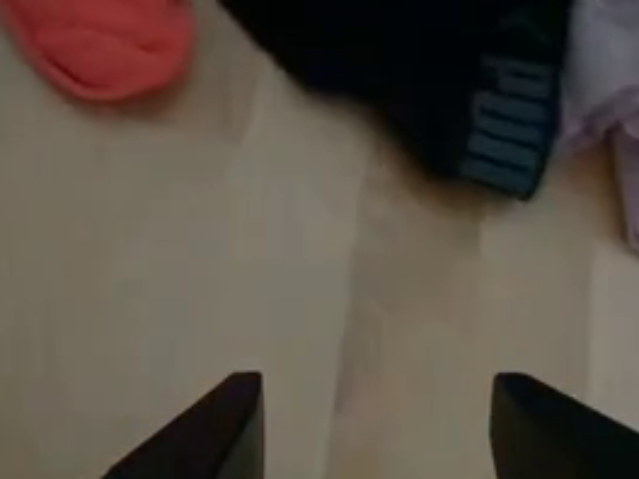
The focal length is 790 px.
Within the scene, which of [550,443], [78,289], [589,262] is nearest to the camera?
[550,443]

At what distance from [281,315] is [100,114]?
0.088m

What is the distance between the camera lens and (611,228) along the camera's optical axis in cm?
27.8

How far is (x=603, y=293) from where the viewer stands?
0.889 ft

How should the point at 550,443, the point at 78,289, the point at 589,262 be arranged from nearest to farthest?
the point at 550,443
the point at 78,289
the point at 589,262

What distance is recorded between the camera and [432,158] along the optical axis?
26.4 cm

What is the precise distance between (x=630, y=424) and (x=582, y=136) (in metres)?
0.098

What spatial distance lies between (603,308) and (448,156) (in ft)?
0.250

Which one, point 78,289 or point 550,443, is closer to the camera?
point 550,443

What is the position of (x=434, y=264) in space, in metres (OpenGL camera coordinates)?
(0.038, -0.009, -0.263)

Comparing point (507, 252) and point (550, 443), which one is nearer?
point (550, 443)

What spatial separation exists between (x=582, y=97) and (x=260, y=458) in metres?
0.203

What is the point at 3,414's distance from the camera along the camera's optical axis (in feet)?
0.737

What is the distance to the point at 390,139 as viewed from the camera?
273 millimetres

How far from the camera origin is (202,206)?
0.833ft

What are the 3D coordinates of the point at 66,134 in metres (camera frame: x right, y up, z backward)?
(-0.081, 0.034, -0.253)

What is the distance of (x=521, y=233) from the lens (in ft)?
0.891

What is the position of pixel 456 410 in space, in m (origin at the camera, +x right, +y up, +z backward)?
(0.044, -0.055, -0.250)

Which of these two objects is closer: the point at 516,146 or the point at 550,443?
the point at 550,443

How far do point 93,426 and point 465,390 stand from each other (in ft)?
0.383

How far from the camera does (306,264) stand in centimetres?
25.5

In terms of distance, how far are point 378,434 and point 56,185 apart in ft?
0.420

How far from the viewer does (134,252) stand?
24.6cm
